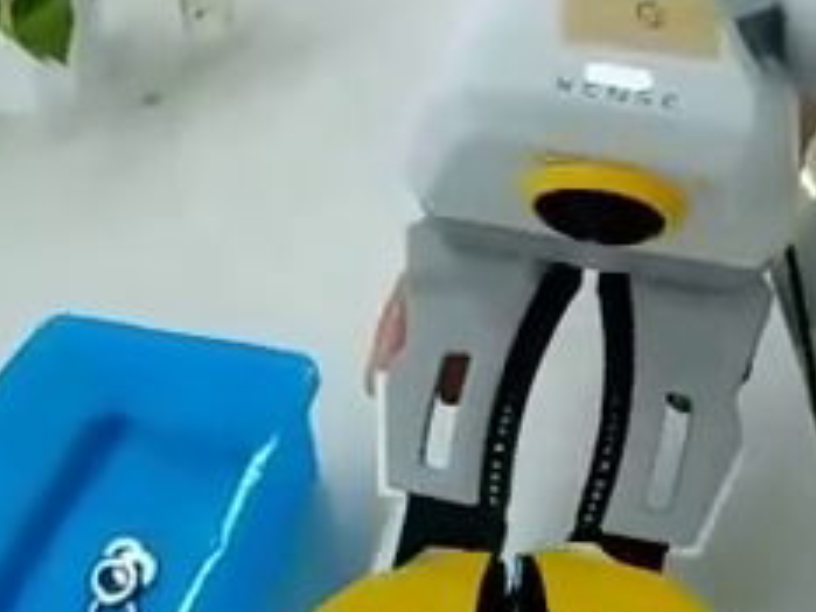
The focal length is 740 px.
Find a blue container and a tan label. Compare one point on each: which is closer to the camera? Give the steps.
Blue container: pixel (82, 585), depth ≈ 20.5 cm
Tan label: pixel (635, 15), depth ≈ 12.0 cm
Depths: 12.0 < 20.5
Answer: tan label
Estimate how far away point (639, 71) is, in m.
0.115
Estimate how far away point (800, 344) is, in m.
0.340
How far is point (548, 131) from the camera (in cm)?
11.6
